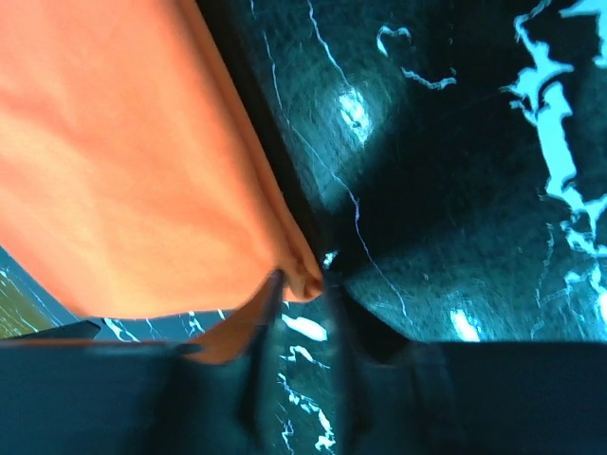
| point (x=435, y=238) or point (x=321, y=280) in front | point (x=435, y=238) |
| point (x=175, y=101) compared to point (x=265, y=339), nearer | point (x=265, y=339) |
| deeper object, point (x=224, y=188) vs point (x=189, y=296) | point (x=189, y=296) |
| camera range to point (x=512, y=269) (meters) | 0.12 |
